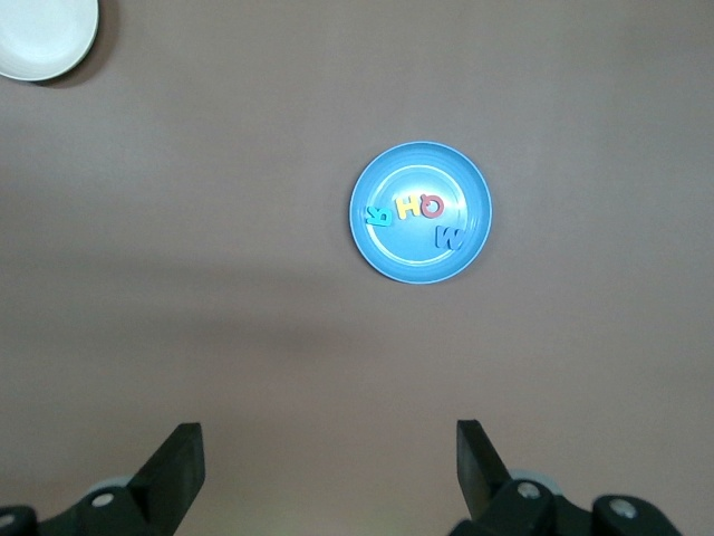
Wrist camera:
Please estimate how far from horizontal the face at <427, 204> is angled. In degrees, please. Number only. 2
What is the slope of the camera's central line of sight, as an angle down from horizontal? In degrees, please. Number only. 83
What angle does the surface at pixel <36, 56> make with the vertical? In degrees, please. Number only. 84
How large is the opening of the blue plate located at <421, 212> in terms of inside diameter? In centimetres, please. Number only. 19
